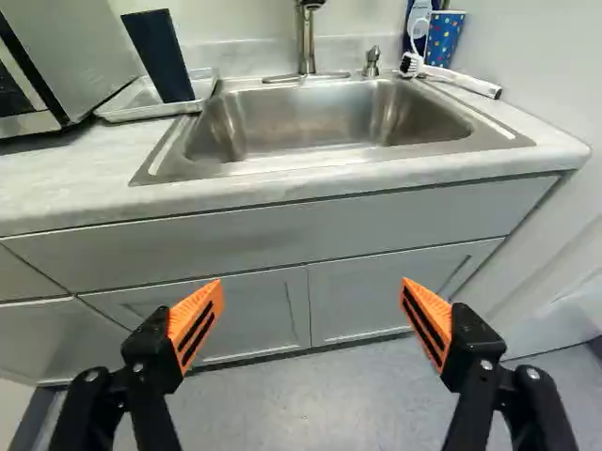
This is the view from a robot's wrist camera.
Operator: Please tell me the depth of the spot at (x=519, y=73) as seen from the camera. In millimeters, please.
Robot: 495 millimeters
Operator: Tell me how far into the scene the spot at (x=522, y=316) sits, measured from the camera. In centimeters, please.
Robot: 54.0 centimeters
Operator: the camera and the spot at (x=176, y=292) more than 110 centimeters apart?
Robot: No
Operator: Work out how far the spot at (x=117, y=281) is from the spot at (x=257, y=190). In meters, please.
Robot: 0.329 meters
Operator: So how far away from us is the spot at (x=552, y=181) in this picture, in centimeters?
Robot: 39.2 centimeters
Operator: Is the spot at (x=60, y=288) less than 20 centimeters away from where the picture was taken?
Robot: No
